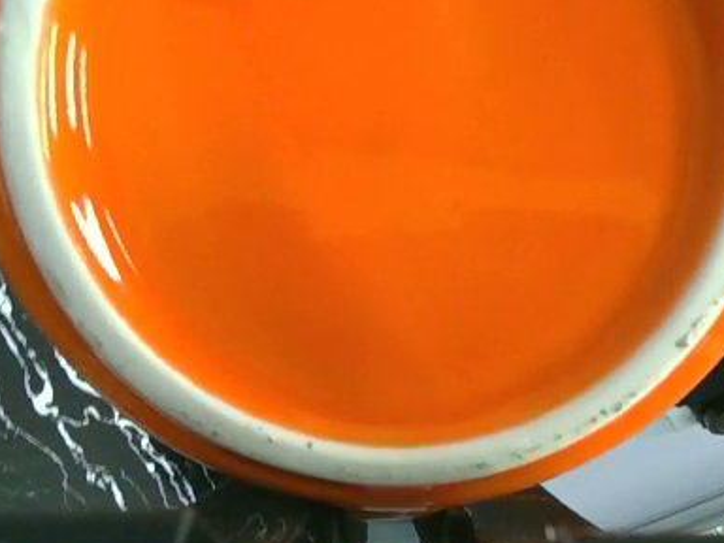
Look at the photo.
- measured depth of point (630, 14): 71 mm.
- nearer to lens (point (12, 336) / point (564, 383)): Point (564, 383).
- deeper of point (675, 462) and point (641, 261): Point (675, 462).
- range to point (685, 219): 74 mm.
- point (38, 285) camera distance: 79 mm.
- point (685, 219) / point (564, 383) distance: 21 mm.
